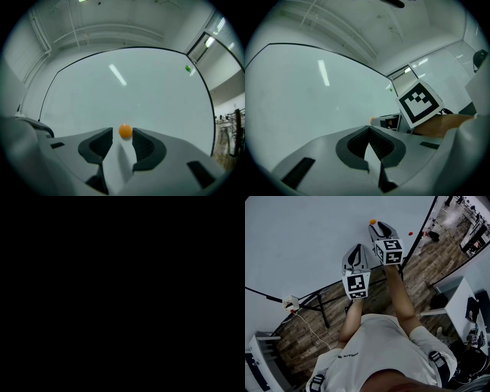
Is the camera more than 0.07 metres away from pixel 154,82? Yes
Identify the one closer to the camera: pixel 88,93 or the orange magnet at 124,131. orange magnet at 124,131
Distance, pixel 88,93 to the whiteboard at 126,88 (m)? 0.13
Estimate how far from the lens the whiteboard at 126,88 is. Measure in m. 0.17
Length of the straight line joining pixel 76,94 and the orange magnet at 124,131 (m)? 0.23
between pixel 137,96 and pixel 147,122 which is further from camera pixel 137,96
